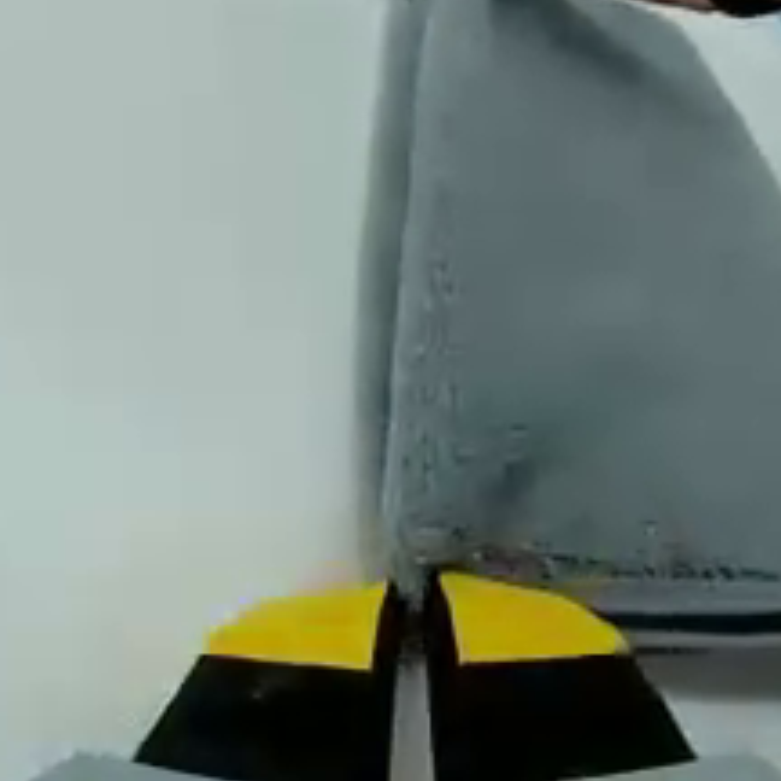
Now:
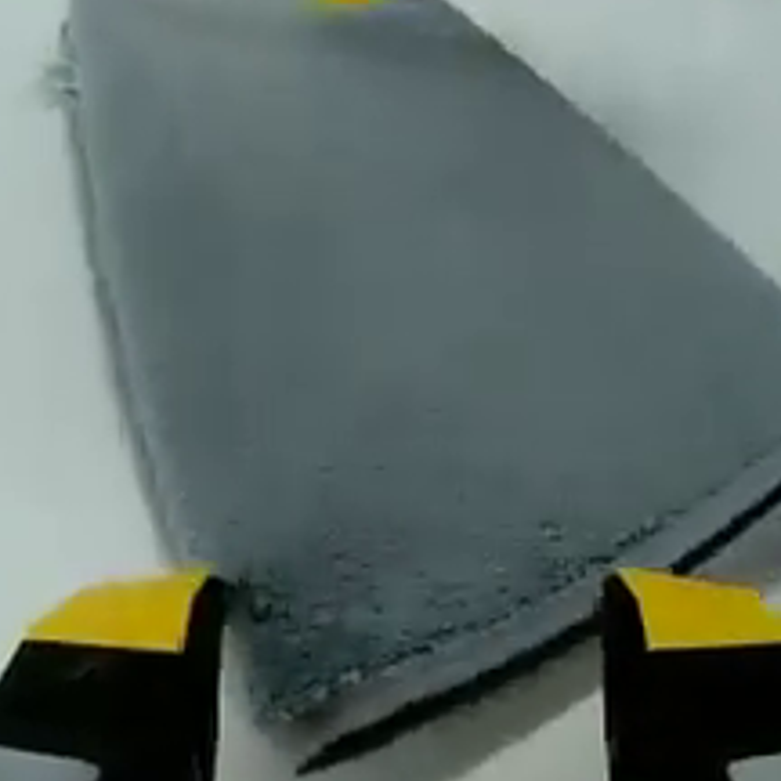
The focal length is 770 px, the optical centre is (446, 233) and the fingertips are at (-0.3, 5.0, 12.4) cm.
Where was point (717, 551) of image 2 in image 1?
[767, 633]
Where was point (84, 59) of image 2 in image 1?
out of view
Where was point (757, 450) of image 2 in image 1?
out of view
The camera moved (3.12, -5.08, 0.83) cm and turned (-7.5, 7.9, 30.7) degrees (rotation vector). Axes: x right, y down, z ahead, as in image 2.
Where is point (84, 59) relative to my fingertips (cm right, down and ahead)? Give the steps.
Same point in image 1: out of view, so can't triangulate
Estimated depth ≈ 28.3 cm
Right of the camera ≈ -14.7 cm
Down from the camera ≈ -7.1 cm
Offset = (right, down, depth) - fingertips = (-14.7, -7.1, 28.3) - (-0.3, 5.0, 12.4) = (-14.4, -12.1, 15.9) cm
Between the fingers? no
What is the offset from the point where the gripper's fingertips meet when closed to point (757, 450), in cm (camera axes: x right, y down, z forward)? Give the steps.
Same point in image 1: out of view, so can't triangulate
Estimated depth ≈ 17.0 cm
Right of the camera ≈ 7.5 cm
Down from the camera ≈ 5.2 cm
Offset = (right, down, depth) - fingertips = (7.5, 5.2, 17.0) - (-0.3, 5.0, 12.4) = (7.8, 0.2, 4.6) cm
Between the fingers? no
